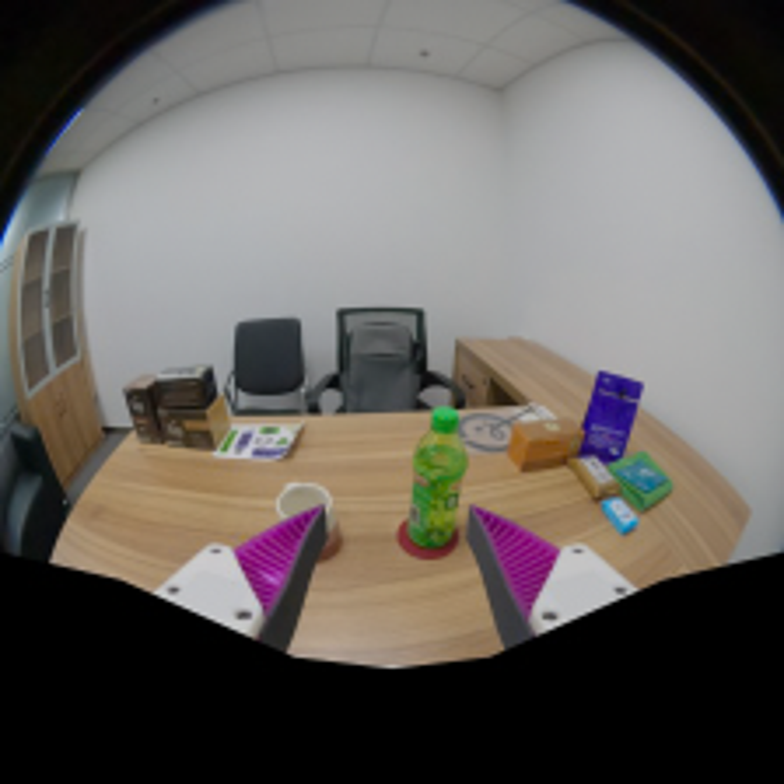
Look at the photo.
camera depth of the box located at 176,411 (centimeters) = 52.2
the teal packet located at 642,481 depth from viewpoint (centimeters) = 42.6
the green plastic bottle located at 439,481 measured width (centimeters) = 5.3
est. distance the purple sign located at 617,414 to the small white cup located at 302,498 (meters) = 0.623
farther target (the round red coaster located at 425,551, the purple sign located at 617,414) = purple sign
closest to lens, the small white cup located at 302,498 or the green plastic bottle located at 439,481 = green plastic bottle
